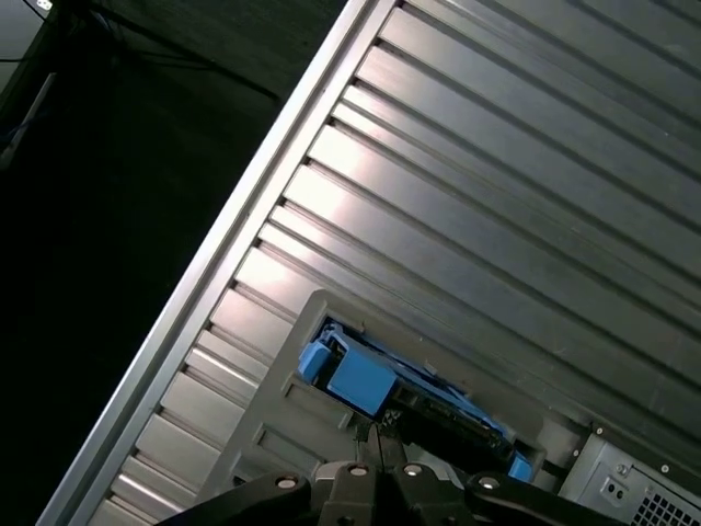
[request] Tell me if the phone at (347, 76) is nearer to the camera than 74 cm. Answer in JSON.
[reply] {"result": null}
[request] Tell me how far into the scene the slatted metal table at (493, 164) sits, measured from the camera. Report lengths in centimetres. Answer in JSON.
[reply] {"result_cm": 36}
